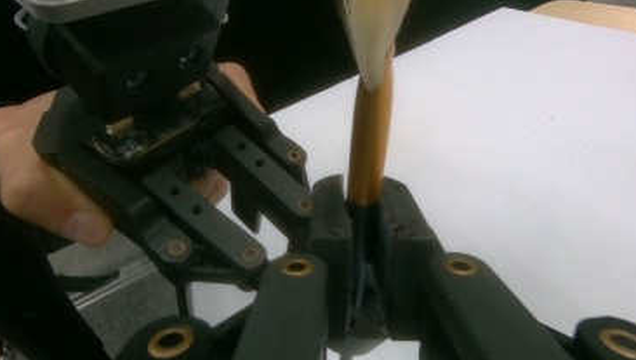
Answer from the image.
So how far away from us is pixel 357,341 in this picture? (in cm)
Around 9.2 centimeters.
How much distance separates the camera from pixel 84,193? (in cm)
Depth: 12.9 centimeters.
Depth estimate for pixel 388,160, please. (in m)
Depth: 0.341 meters.
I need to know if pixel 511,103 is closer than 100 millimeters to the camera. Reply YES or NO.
NO
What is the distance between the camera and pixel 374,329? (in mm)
It's 88 millimeters away.
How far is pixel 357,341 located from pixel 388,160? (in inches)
Best guess: 10.3 inches.
